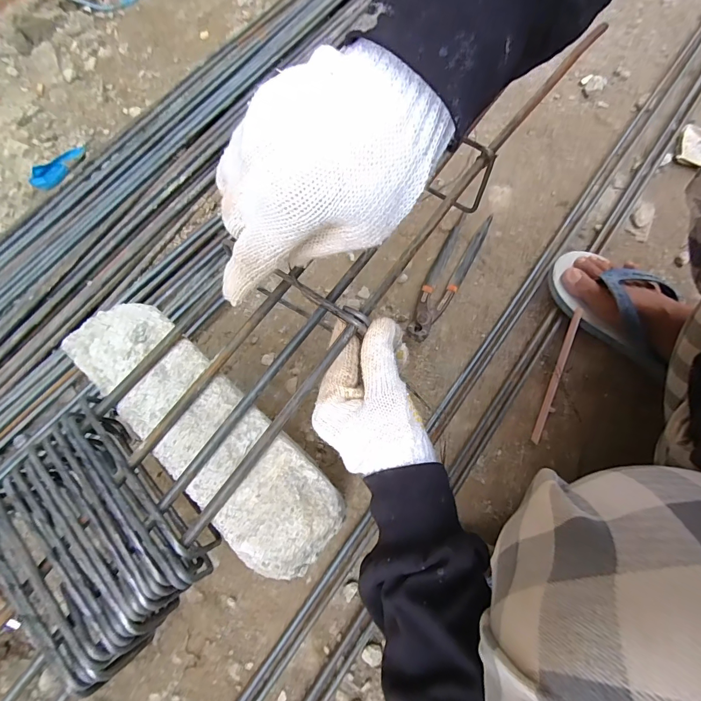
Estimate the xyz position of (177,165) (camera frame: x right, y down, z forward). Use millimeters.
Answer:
(-264, -281, 590)

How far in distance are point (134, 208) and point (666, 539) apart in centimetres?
65.7

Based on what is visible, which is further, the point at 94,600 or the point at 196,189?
the point at 196,189

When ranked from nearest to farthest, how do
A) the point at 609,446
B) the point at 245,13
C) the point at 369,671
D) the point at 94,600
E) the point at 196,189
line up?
the point at 94,600
the point at 369,671
the point at 609,446
the point at 196,189
the point at 245,13

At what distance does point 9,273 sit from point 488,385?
661mm

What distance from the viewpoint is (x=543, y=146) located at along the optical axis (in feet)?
2.012

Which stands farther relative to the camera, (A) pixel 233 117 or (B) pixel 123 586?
(A) pixel 233 117

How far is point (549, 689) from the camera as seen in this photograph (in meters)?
0.100

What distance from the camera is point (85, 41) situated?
2.488 ft

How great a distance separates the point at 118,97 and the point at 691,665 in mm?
943

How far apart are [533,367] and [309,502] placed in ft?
1.170

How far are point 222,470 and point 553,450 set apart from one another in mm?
388

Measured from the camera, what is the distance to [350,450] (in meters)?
0.274

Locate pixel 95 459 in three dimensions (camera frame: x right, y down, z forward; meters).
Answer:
(-0.175, 0.075, 0.267)

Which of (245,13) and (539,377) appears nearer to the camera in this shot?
(539,377)

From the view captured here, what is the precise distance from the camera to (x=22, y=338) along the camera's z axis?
0.504 m

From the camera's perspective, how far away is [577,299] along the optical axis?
488 mm

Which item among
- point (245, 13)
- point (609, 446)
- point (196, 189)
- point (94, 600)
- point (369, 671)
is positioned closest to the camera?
point (94, 600)

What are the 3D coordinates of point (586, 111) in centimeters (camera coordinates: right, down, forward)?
(38.9, -39.4, 63.8)

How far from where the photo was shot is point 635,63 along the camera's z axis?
0.656m

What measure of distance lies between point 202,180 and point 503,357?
0.511 meters

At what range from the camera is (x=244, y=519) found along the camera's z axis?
262mm

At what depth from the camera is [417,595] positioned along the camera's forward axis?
0.729 ft
